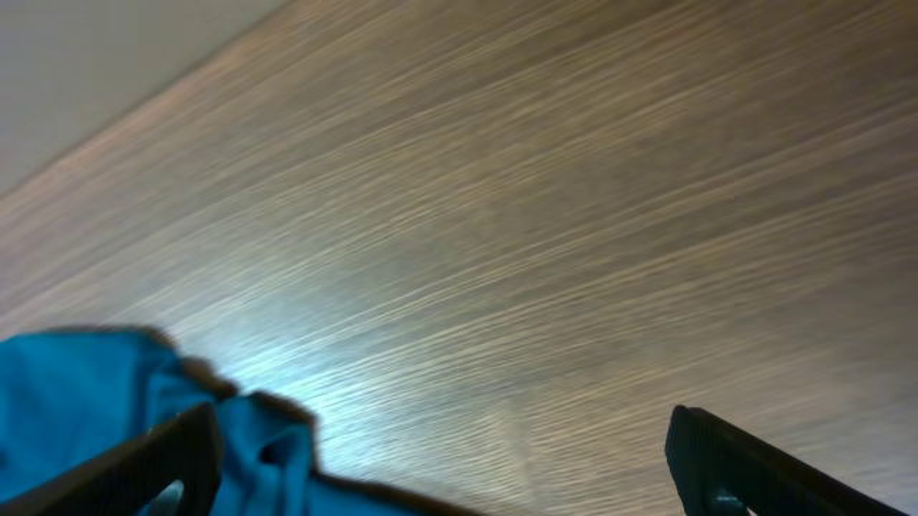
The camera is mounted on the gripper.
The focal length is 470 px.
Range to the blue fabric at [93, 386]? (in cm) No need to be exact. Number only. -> 30
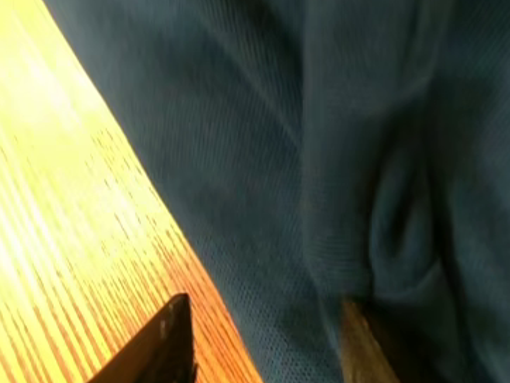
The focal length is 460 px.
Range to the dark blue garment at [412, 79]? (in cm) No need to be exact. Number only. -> 9
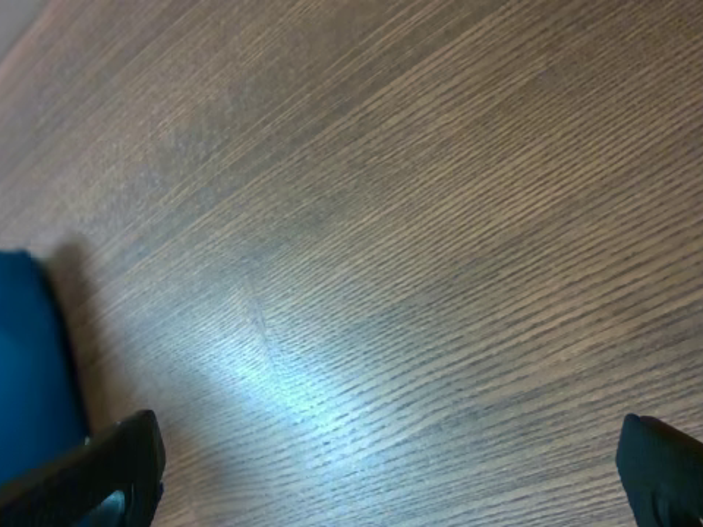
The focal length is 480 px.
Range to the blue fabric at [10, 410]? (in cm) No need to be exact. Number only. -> 25
